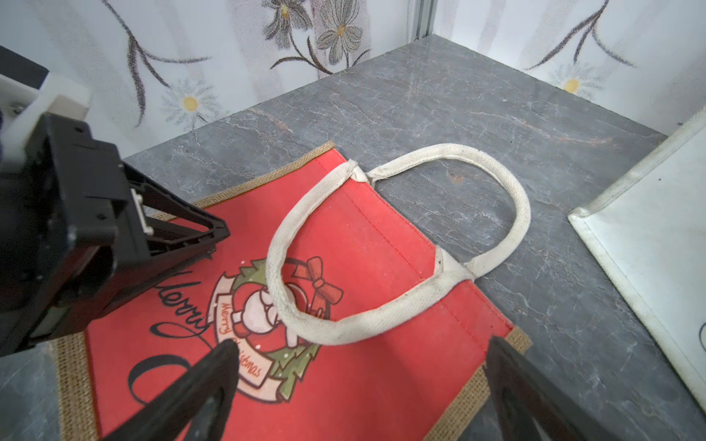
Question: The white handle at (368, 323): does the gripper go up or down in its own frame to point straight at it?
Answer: down

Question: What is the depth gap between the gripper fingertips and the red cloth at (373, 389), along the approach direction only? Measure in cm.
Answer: 4.1 centimeters

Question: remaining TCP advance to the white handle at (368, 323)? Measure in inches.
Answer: 2.8 inches

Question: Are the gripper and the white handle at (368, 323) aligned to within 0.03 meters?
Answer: nope

